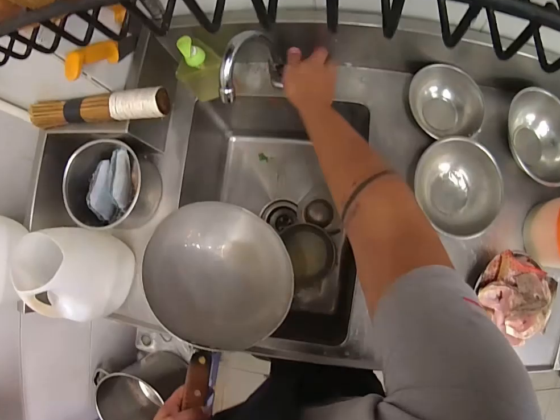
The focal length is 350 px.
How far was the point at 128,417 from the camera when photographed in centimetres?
95.2

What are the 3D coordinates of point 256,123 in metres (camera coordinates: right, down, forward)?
(-0.061, -0.232, 0.919)

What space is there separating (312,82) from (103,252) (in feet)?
1.464

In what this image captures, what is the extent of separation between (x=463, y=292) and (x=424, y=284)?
3.7 cm

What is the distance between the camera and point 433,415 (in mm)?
166

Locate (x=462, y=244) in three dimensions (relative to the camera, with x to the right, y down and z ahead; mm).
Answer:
(350, 65, 602)

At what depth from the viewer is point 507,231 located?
58.4 centimetres

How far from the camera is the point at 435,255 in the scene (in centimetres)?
34.6

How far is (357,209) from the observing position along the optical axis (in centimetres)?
40.3

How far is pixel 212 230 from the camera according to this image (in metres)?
0.697

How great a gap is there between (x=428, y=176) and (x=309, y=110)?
10.23 inches

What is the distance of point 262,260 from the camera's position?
67.5 cm

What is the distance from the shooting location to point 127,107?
49.4 cm

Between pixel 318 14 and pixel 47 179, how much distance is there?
1.942 ft

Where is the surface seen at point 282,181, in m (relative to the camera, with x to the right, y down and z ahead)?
(0.007, -0.074, 0.915)

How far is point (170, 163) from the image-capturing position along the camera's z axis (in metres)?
0.674
